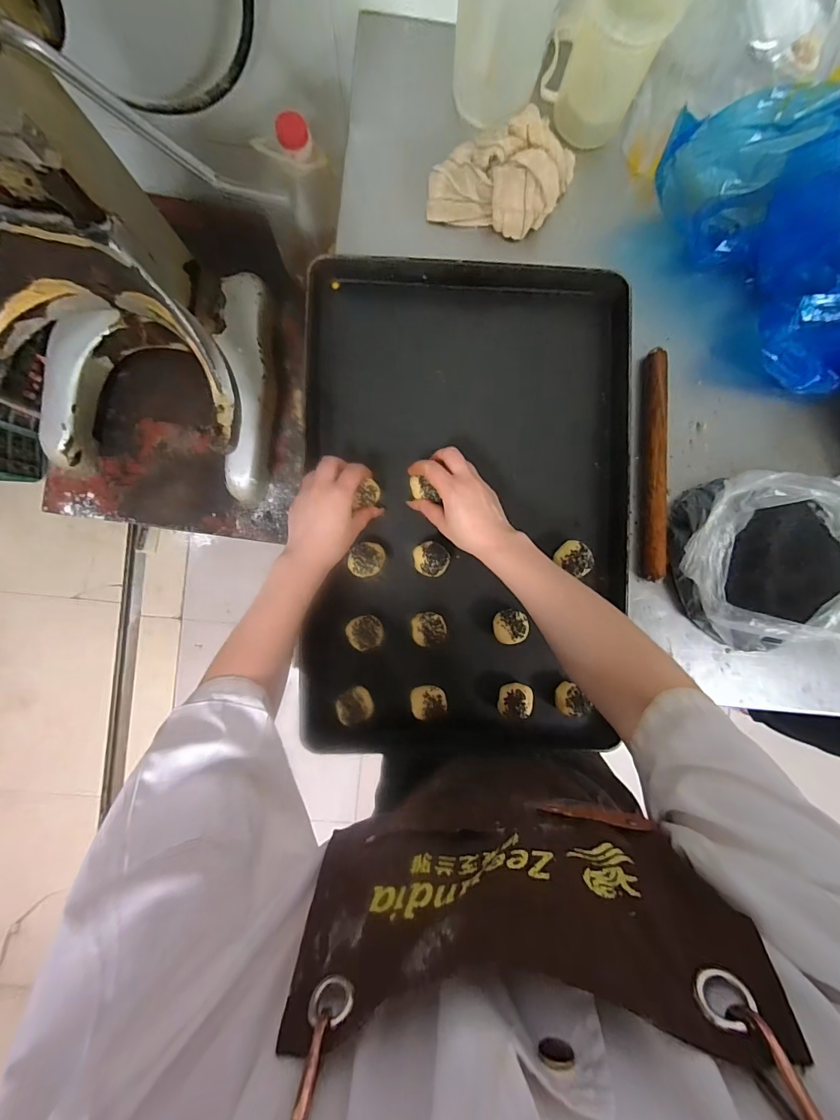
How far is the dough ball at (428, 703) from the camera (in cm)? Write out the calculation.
Edge pixels: (410, 703), (447, 703)
Actual size ≈ 4.7 cm
Size in the image = 447 − 410 = 37 px
Focal length ≈ 430 px
Distance from the camera = focal length × actual size ÷ size in the image = 430 × 4.7 ÷ 37 = 54.6 cm
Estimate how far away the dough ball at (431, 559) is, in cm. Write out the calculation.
Edge pixels: (413, 559), (451, 559)
Actual size ≈ 4.7 cm
Size in the image = 451 − 413 = 38 px
Distance from the camera = focal length × actual size ÷ size in the image = 430 × 4.7 ÷ 38 = 53.2 cm
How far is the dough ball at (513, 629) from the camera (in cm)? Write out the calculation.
Edge pixels: (492, 627), (530, 627)
Actual size ≈ 4.8 cm
Size in the image = 530 − 492 = 38 px
Distance from the camera = focal length × actual size ÷ size in the image = 430 × 4.8 ÷ 38 = 54.3 cm
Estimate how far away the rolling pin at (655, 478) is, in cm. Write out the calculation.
Edge pixels: (654, 349), (654, 581)
Actual size ≈ 30.0 cm
Size in the image = 581 − 349 = 232 px
Distance from the camera = focal length × actual size ÷ size in the image = 430 × 30.0 ÷ 232 = 55.6 cm
